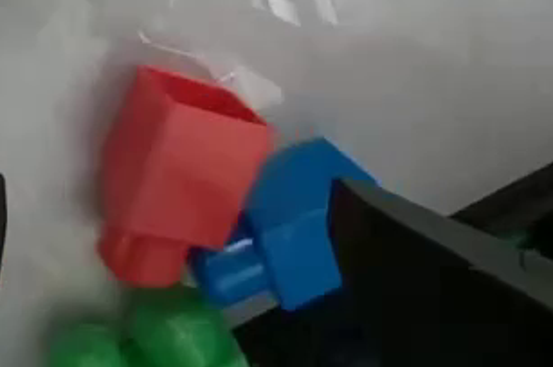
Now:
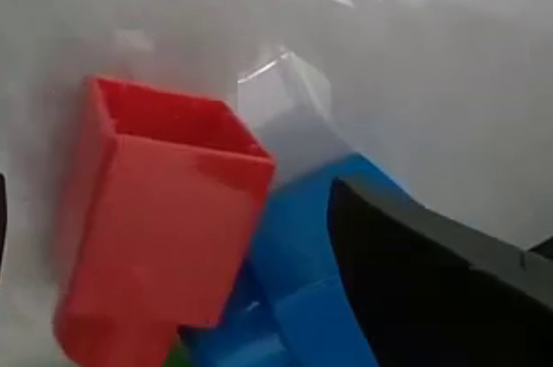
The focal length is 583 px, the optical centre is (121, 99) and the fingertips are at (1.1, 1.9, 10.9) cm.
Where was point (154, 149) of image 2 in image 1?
[196, 113]
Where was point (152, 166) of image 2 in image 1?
[194, 125]
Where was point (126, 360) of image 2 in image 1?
[155, 271]
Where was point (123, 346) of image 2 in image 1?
[154, 260]
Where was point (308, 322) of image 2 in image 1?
[286, 249]
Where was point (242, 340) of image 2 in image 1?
[233, 264]
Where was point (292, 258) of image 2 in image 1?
[279, 201]
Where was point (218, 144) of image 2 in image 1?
[234, 114]
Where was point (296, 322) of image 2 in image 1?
[277, 249]
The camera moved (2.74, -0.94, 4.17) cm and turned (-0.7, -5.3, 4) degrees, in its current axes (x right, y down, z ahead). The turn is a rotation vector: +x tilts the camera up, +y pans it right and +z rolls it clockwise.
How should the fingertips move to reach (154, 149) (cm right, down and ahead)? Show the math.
Match in image 1: (196, 113)
Lens distortion: small
With the camera's turn undone = (196, 113) rotated by (0.7, 5.3, -4) degrees = (252, 99)
Parallax in x = 252 - 154 = 98 px
Pixels from centre = 252 - 121 = 131 px
Depth = (focal length · move right - pixels from centre · move ahead) / parallax = (583 · 2.74 - 131 · 4.17) / 98 = (1597.42 - 546.27) / 98 = 1051.15 / 98 = 10.7 cm
Right of the camera = (x - centre x) · depth / focal length = (154 - 121) · 10.7 / 583 = 0.6 cm
Down from the camera = (y - centre y) · depth / focal length = (149 - 99) · 10.7 / 583 = 0.9 cm
Offset = (right, down, depth) - fingertips = (0.6, 0.9, 10.7) - (1.1, 1.9, 10.9) = (-0.5, -1.0, -0.2) cm
Is that point where the fingertips would close? yes
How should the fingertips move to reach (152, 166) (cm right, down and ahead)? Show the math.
Match in image 1: (194, 125)
Lens distortion: small
With the camera's turn undone = (194, 125) rotated by (0.7, 5.3, -4) degrees = (251, 111)
Parallax in x = 251 - 152 = 99 px
Pixels from centre = 251 - 121 = 130 px
Depth = (focal length · move right - pixels from centre · move ahead) / parallax = (583 · 2.74 - 130 · 4.17) / 99 = (1597.42 - 542.1) / 99 = 1055.32 / 99 = 10.7 cm
Right of the camera = (x - centre x) · depth / focal length = (152 - 121) · 10.7 / 583 = 0.6 cm
Down from the camera = (y - centre y) · depth / focal length = (166 - 99) · 10.7 / 583 = 1.2 cm
Offset = (right, down, depth) - fingertips = (0.6, 1.2, 10.7) - (1.1, 1.9, 10.9) = (-0.5, -0.7, -0.2) cm
Is that point where the fingertips would close? yes
